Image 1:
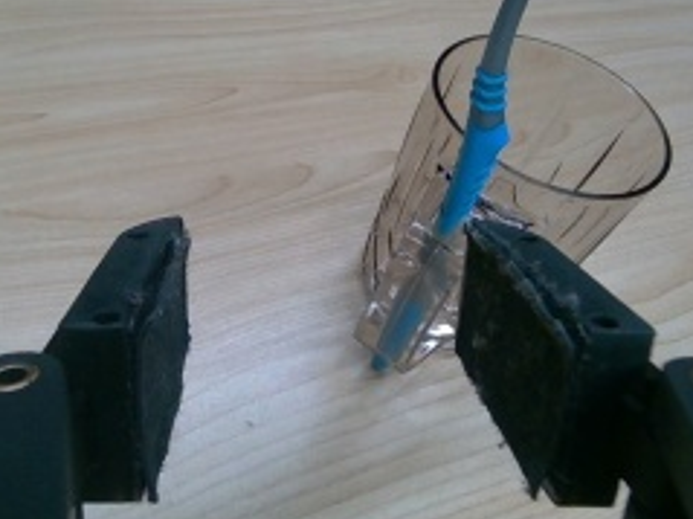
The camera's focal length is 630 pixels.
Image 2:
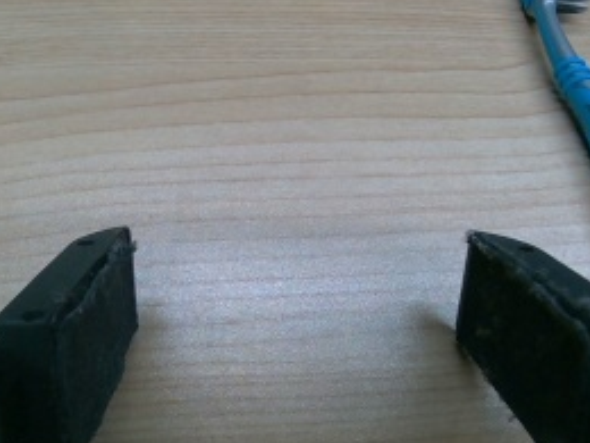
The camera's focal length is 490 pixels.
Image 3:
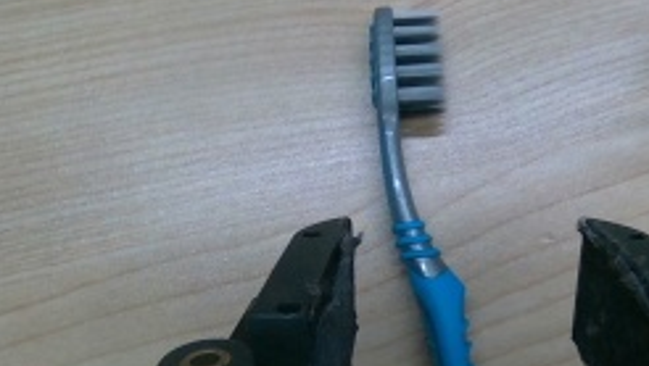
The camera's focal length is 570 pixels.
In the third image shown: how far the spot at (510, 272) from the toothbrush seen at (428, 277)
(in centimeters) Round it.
Roughly 2 centimeters in a straight line.
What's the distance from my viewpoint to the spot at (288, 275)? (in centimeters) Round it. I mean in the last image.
Its depth is about 8 centimeters.
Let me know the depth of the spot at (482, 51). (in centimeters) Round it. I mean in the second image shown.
16 centimeters, roughly.
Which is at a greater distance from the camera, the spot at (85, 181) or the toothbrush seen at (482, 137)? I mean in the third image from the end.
I think the spot at (85, 181).
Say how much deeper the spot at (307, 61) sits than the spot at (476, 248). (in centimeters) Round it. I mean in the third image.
Depth difference is 2 centimeters.
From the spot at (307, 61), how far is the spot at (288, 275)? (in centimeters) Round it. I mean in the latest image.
8 centimeters
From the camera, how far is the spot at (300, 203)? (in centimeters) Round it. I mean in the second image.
The camera is 12 centimeters from the spot at (300, 203).
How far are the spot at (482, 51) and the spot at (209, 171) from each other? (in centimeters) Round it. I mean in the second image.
About 9 centimeters apart.
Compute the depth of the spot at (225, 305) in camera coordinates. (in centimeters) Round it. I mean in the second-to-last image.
Close to 11 centimeters.
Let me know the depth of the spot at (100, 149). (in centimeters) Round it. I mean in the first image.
Approximately 28 centimeters.
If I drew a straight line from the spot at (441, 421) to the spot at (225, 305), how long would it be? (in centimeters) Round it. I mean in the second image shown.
They're about 5 centimeters apart.
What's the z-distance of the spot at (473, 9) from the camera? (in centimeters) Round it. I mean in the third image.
The camera is 15 centimeters from the spot at (473, 9).
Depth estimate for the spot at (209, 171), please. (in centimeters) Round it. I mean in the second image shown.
That's 12 centimeters.
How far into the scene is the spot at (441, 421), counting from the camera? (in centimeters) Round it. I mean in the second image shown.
About 10 centimeters from the camera.
